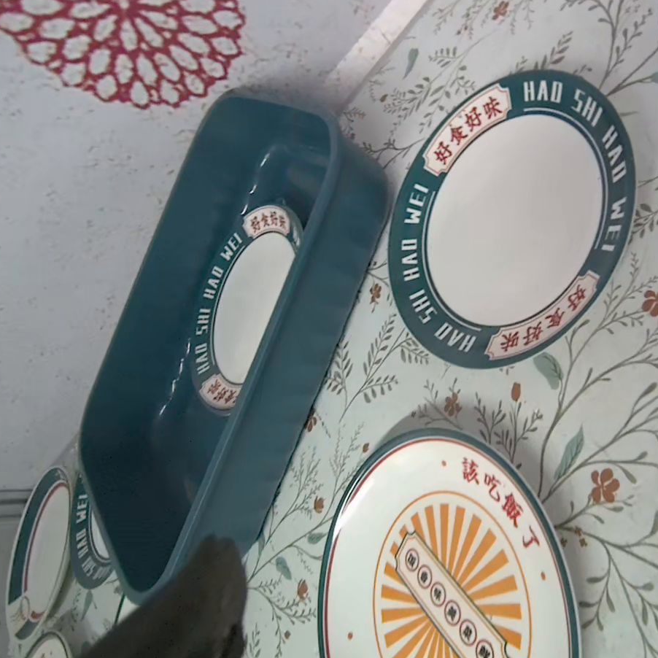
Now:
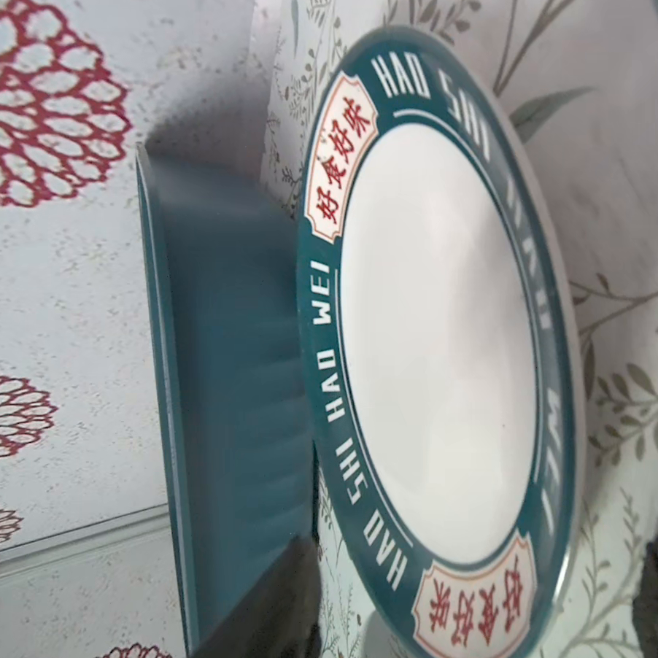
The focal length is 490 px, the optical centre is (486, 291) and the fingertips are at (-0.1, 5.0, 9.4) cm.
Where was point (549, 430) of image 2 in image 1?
[611, 218]
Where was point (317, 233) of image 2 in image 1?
[427, 168]
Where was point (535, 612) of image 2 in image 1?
[588, 304]
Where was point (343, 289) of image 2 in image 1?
[438, 202]
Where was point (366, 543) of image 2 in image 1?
[438, 340]
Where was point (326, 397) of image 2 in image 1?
[405, 267]
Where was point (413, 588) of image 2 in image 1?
[482, 346]
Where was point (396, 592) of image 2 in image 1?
[467, 352]
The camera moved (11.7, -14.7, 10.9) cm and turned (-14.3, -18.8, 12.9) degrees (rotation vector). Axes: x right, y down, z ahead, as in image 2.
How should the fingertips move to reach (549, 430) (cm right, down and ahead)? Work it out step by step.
Match in image 1: (611, 218)
Lens distortion: small
Corrected for the turn = (611, 218) rotated by (14.3, 18.8, -12.9) degrees = (784, 7)
Disparity in y = 7 - 430 = -423 px
Pixels from centre = 7 - 291 = -284 px
Depth = (focal length * move down - pixels from centre * move ahead) / disparity = (490 * (-14.7) - (-284) * 10.9) / (-423) = (-7203 - (-3095.6)) / (-423) = -4107.4 / (-423) = 9.7 cm
Right of the camera ~ 1.2 cm
Down from the camera ~ 2.6 cm
Offset = (right, down, depth) - fingertips = (1.2, 2.6, 9.7) - (-0.1, 5.0, 9.4) = (1.3, -2.4, 0.3) cm
Would the fingertips close on that exact spot? no
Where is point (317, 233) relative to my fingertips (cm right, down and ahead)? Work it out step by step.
Match in image 1: (427, 168)
Lens distortion: small
Corrected for the turn = (427, 168) rotated by (14.3, 18.8, -12.9) degrees = (547, 25)
Disparity in x = 547 - 317 = 230 px
Pixels from centre = 547 - 486 = 61 px
Depth = (focal length * move right - pixels from centre * move ahead) / disparity = (490 * 11.7 - 61 * 10.9) / 230 = (5733 - 664.9) / 230 = 5068.1 / 230 = 22.0 cm
Right of the camera ~ -7.6 cm
Down from the camera ~ -2.4 cm
Offset = (right, down, depth) - fingertips = (-7.6, -2.4, 22.0) - (-0.1, 5.0, 9.4) = (-7.5, -7.4, 12.6) cm
Would the fingertips close on that exact spot? no
